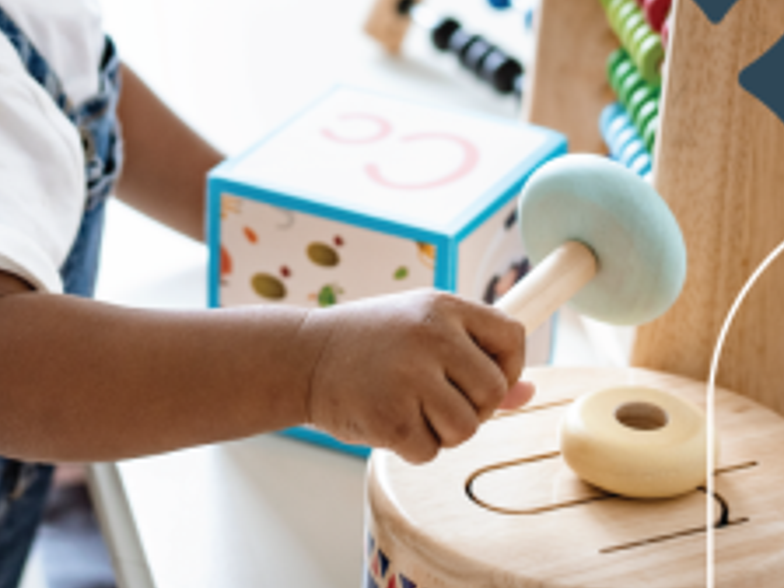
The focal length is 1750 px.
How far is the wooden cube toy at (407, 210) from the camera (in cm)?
65.5
